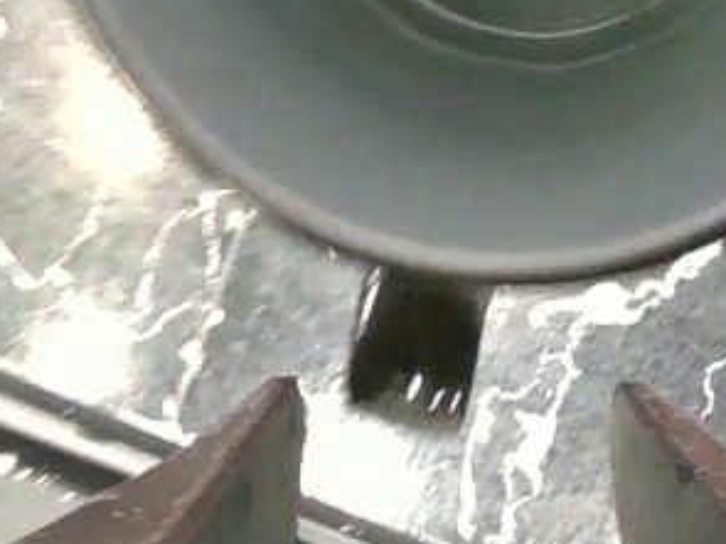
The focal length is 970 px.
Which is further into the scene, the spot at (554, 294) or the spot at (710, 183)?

spot at (554, 294)

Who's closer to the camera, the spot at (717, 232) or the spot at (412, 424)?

spot at (717, 232)

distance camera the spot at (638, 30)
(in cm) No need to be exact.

16

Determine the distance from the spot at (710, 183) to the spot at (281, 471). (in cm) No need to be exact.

7

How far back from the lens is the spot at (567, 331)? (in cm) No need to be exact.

20

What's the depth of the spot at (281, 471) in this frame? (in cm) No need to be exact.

13

